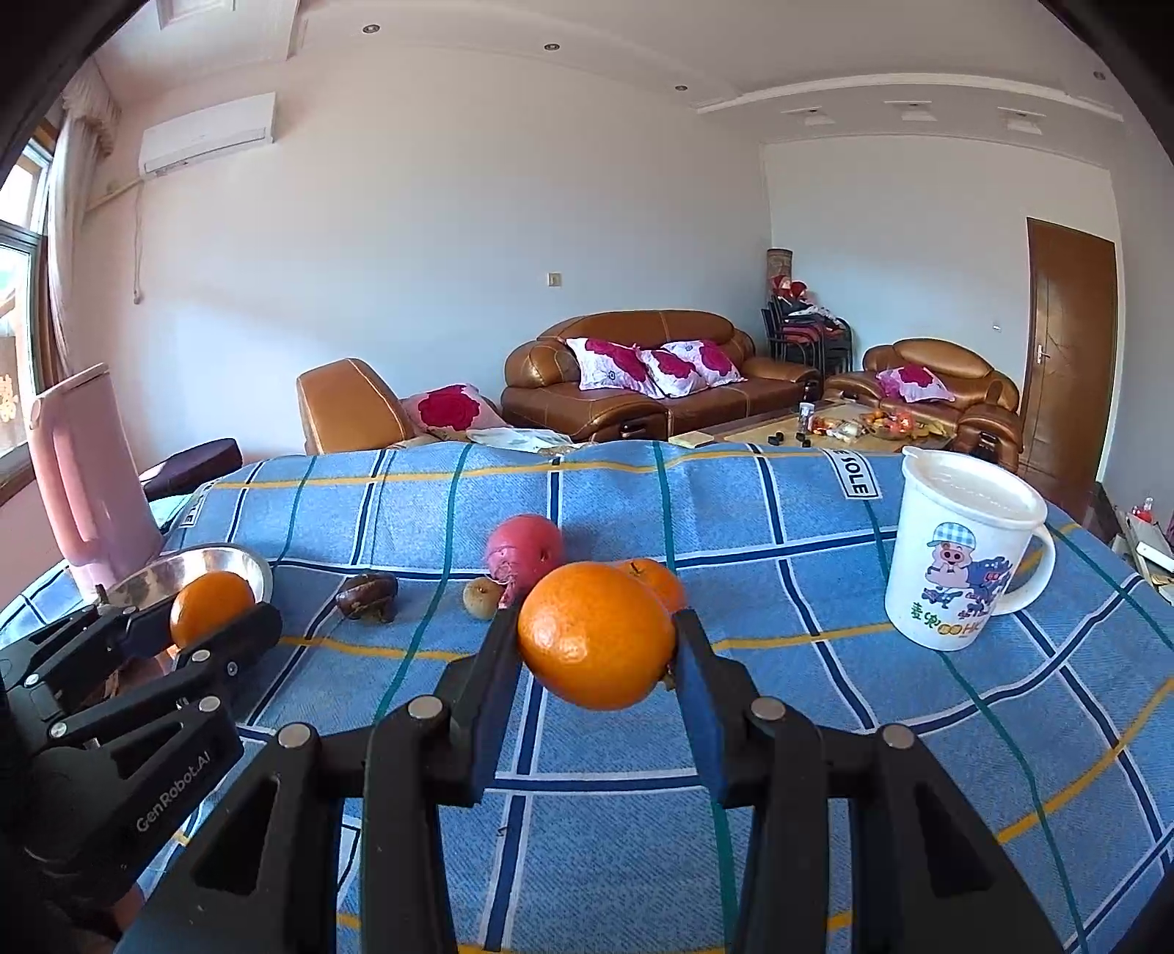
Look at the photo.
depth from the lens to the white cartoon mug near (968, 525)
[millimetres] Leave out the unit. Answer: 166
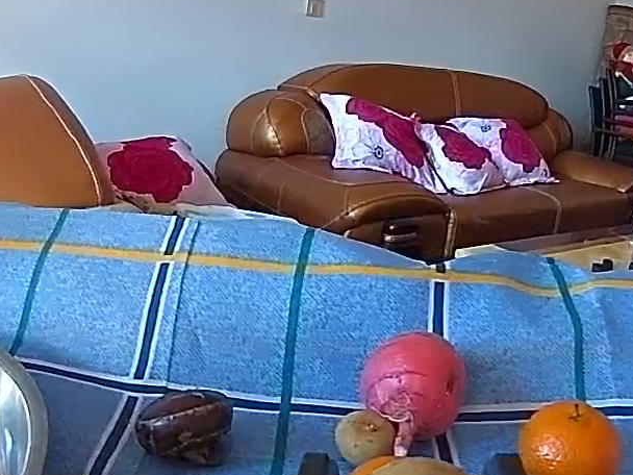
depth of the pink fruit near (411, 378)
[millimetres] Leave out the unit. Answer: 287
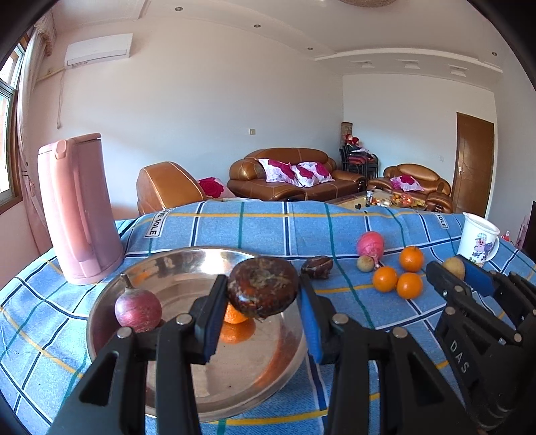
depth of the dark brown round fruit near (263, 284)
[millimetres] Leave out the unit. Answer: 101
